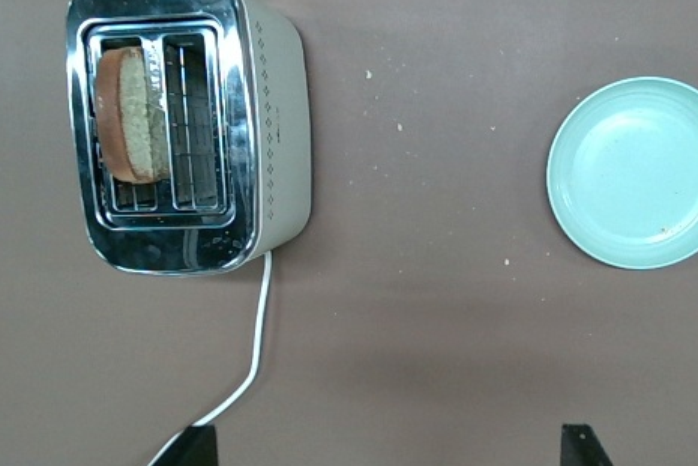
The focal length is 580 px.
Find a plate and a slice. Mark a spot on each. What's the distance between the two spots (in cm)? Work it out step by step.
Plate: pixel (644, 166), depth: about 60.9 cm
Slice: pixel (128, 104), depth: about 42.8 cm
Offset in the image plane: about 45.0 cm
Depth offset = 60.9 - 42.8 = 18.1 cm
Total distance = sqrt(offset in the image plane^2 + depth offset^2) = sqrt(45.0^2 + 18.1^2) = 48.5 cm
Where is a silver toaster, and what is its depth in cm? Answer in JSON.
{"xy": [221, 56], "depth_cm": 45.2}
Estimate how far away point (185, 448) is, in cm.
13.5
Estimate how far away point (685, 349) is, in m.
0.639
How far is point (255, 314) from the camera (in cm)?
66.6
